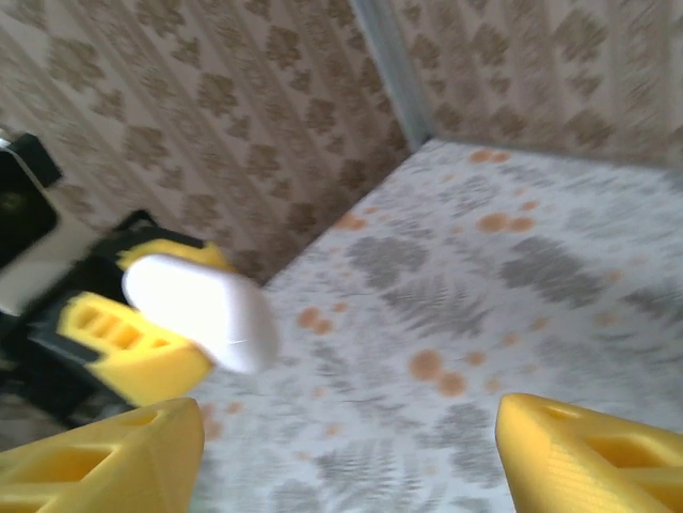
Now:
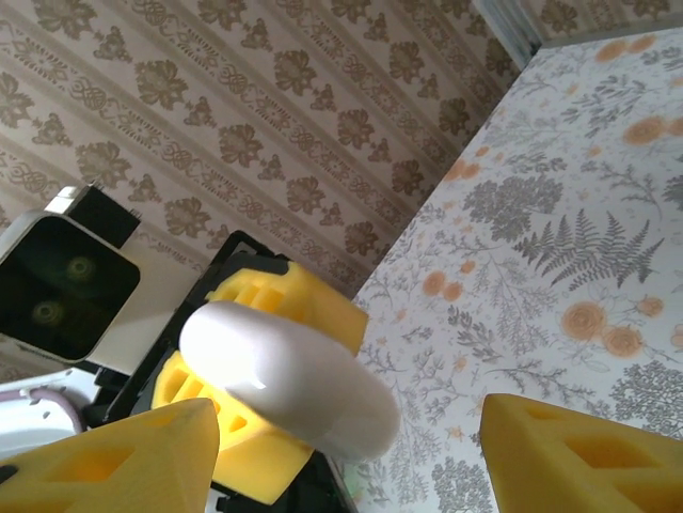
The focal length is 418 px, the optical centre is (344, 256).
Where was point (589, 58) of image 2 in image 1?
[464, 157]
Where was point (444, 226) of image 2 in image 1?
[326, 268]
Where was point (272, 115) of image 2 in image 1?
[185, 128]
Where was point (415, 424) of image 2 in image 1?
[264, 447]
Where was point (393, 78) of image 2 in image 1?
[306, 127]
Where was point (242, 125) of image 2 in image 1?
[152, 129]
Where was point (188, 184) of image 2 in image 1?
[78, 171]
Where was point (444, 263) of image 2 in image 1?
[320, 301]
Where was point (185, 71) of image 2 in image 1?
[105, 60]
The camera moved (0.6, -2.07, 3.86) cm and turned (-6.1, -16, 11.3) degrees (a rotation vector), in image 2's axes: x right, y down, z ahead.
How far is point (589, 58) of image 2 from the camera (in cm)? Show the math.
Same point in image 1: (464, 157)
Lens distortion: small
Without the rotation = (464, 157) rotated by (6.1, 16, -11.3) degrees = (580, 54)
Shift in x = 580 - 589 = -9 px, too small to triangulate
Depth by eye: about 60.0 cm
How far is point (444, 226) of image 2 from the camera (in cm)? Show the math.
Same point in image 1: (326, 268)
Lens distortion: small
Without the rotation = (326, 268) rotated by (6.1, 16, -11.3) degrees = (442, 215)
Shift in y = 215 - 226 = -11 px
Pixels from centre = 215 - 256 = -41 px
Depth = (focal length * move down - pixels from centre * move ahead) / shift = (418 * (-2.07) - (-41) * 3.86) / (-11) = (-865.26 - (-158.26)) / (-11) = -707 / (-11) = 64.3 cm
